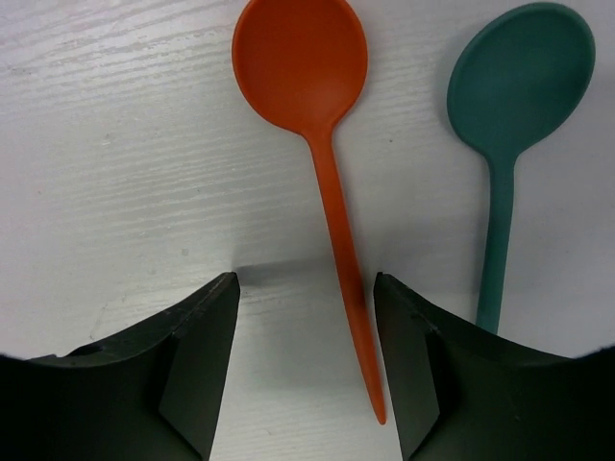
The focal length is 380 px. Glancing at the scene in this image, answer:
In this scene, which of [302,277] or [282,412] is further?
[282,412]

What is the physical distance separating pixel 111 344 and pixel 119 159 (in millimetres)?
82

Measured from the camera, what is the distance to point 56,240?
0.15m

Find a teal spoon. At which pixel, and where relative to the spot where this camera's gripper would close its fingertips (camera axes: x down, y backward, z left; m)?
(509, 124), offset (-0.053, 0.032, -0.064)

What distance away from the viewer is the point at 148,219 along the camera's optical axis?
145mm

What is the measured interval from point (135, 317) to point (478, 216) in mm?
143

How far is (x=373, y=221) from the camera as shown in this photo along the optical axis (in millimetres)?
140

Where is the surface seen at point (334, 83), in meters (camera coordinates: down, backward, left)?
(-0.044, -0.115, -0.009)

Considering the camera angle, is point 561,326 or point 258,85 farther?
point 561,326

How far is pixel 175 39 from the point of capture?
123 mm

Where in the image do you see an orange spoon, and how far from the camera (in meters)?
(316, 115), 0.122 meters

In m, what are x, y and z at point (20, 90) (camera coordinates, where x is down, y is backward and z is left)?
(-0.049, -0.132, 0.100)

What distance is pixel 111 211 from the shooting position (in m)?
0.14

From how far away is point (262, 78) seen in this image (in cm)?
11.5

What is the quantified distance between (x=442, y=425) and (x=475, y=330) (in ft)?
0.08

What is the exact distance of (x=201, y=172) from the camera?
0.451ft

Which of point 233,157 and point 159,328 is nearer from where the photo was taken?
point 159,328

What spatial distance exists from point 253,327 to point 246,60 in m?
0.10

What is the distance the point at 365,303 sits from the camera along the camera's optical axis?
150mm
